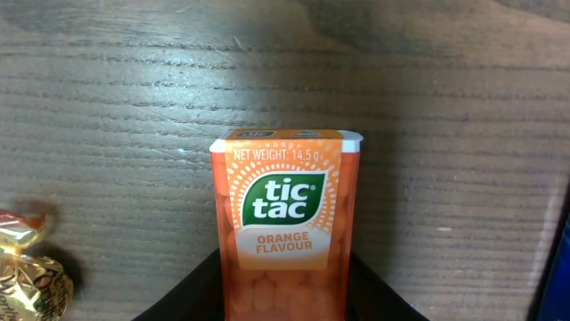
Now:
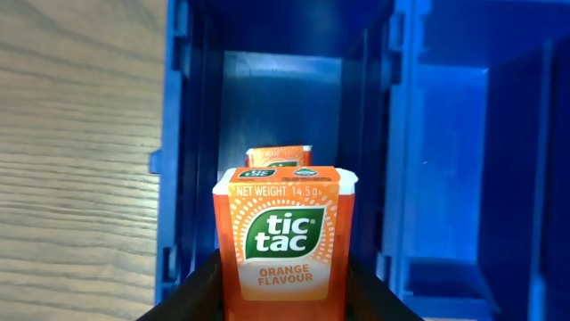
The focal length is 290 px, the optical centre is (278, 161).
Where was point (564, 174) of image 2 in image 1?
out of view
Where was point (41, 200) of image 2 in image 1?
out of view
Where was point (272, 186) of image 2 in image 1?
moved
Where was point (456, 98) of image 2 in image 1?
out of view
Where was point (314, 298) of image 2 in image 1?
moved
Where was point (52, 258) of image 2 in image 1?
out of view
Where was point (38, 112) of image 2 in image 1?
out of view
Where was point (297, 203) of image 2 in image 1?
moved
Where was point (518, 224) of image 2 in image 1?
out of view
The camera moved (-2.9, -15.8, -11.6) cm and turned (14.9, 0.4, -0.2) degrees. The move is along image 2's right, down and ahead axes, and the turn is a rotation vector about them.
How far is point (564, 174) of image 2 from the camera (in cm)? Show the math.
Same point in image 1: out of view, so can't triangulate
Estimated depth ~ 14.1 cm
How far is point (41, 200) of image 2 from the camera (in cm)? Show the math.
Same point in image 1: out of view, so can't triangulate
Estimated depth ~ 19.2 cm
